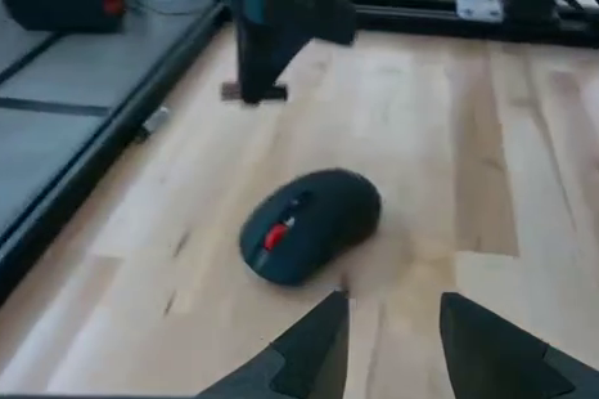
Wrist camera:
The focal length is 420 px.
Operator: I'm wondering whether the black computer mouse is less wide than 0.02 m.
A) No
B) Yes
Robot: A)
Operator: how long is the black computer mouse actually, not in the image
A) 0.224 m
B) 0.095 m
C) 0.146 m
Robot: B)
Operator: At what distance from the camera does the black computer mouse appear?
A) 0.714 m
B) 0.429 m
C) 0.257 m
Robot: C)
Operator: How far into the scene is the scroll wheel, counting from the camera?
A) 0.254 m
B) 0.381 m
Robot: A)
